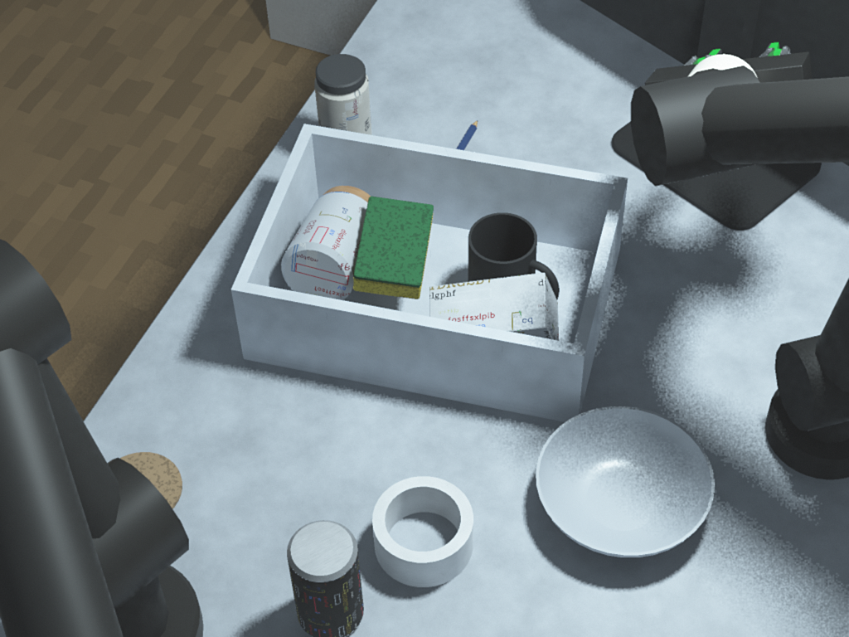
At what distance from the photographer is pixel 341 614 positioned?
1480 mm

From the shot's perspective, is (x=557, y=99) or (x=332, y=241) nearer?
(x=332, y=241)

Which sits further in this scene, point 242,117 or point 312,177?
point 242,117

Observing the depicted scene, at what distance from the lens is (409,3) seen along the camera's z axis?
6.978 feet

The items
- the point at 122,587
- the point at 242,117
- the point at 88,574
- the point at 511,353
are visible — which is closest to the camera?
the point at 88,574

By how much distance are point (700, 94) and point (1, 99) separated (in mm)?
2182

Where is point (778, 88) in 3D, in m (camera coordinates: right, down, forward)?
(0.301, -0.196, 1.322)

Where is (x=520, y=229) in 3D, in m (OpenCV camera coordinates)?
(0.107, -0.100, 1.739)

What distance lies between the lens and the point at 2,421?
1.210 m

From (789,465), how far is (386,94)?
0.729 m

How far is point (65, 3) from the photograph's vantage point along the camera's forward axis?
3421 mm

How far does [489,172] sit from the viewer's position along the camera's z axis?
1772 millimetres

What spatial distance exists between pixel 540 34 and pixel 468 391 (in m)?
0.619

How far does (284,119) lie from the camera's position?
10.407 feet

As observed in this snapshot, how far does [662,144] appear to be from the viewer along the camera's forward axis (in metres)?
1.374

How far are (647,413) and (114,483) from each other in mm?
573

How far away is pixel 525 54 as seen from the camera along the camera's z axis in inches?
80.95
